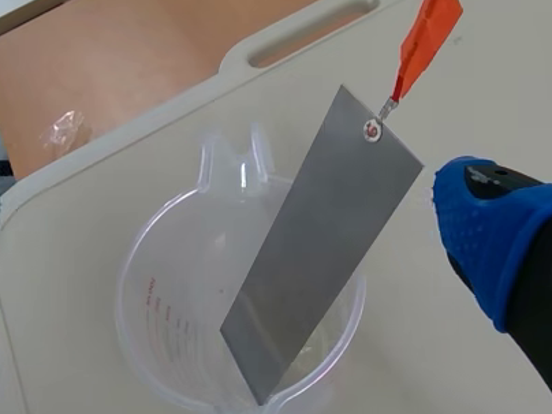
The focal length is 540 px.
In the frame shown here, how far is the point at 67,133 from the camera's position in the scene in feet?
2.109

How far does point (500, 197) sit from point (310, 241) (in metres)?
0.114

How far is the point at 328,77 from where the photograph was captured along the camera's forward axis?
34.4cm

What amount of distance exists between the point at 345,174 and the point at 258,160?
0.056m

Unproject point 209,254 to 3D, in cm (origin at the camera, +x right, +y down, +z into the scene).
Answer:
(-3.0, 2.2, 24.6)

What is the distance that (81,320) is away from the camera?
0.979 ft

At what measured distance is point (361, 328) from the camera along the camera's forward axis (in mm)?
274

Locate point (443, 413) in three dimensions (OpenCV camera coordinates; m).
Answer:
(0.076, 0.094, 0.251)

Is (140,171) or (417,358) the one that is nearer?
(417,358)

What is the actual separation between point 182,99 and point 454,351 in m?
0.223

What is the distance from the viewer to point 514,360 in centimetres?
25.6

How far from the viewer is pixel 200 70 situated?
0.654 m

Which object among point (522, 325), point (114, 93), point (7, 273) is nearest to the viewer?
point (522, 325)

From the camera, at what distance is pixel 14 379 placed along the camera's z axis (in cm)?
29.1

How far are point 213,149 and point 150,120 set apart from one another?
12.8 cm

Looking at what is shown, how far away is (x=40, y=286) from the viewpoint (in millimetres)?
312

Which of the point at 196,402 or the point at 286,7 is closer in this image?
the point at 196,402

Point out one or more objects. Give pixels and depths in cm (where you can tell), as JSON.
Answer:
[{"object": "beaker", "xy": [174, 309]}, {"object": "plate", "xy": [319, 246], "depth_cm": 20.1}, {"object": "orange handle", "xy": [426, 29]}]
